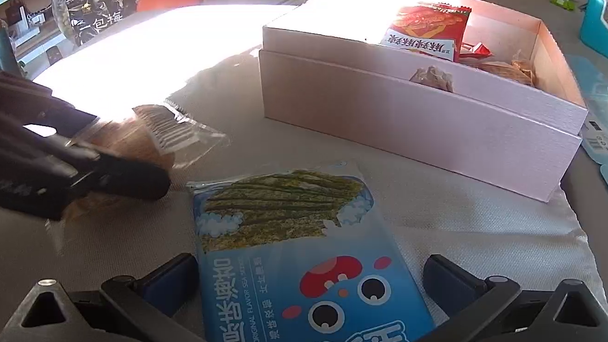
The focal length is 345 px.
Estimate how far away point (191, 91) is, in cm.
27.2
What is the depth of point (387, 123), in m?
0.201
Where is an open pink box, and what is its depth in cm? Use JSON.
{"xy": [419, 114], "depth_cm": 18.6}
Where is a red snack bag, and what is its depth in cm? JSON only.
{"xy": [429, 31], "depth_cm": 23.0}
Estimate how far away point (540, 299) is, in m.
0.071
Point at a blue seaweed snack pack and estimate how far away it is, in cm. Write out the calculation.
Location: (302, 252)
Endpoints: (199, 276), (404, 257)
Apparent span = sqrt((404 - 199)^2 + (276 - 257)^2) = 206 px
Physical span: about 8.8 cm
Depth = focal length * physical span / apparent span = 345 * 8.8 / 206 = 14.7 cm
